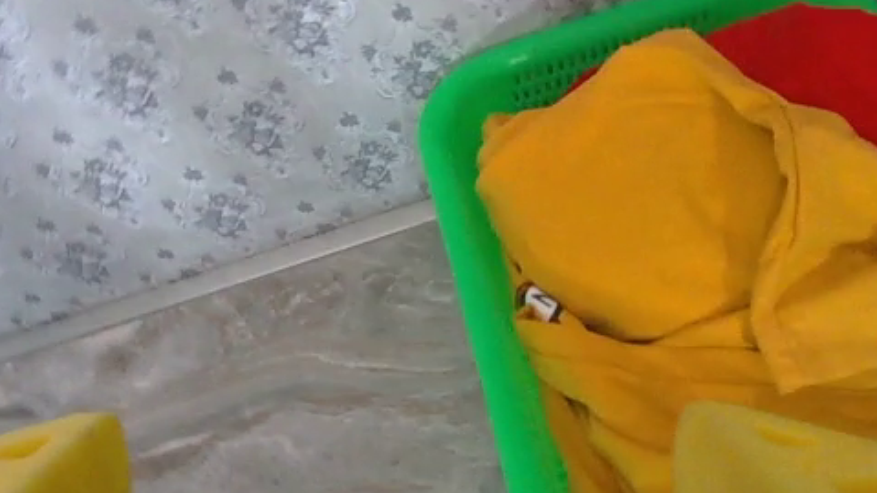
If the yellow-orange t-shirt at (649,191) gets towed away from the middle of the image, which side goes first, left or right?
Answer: Right.
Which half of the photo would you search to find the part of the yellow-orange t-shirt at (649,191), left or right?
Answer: Right.
